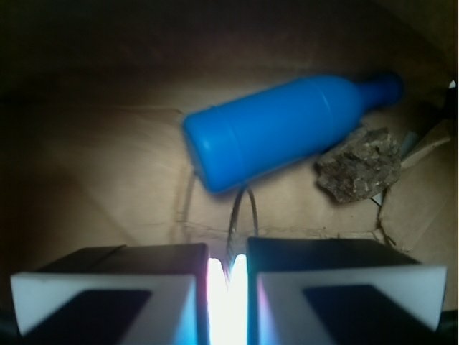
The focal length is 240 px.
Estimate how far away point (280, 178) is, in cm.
11.6
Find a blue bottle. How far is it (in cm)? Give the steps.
Location: (283, 129)
Edges: (284, 84), (307, 156)
Size in the image = √((307 − 284)² + (156 − 84)²) = 76 px
Actual size ≈ 3.1 cm
Distance from the camera = focal length × actual size ÷ size in the image = 240 × 3.1 ÷ 76 = 9.8 cm
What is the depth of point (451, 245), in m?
0.12
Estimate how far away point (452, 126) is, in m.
0.12
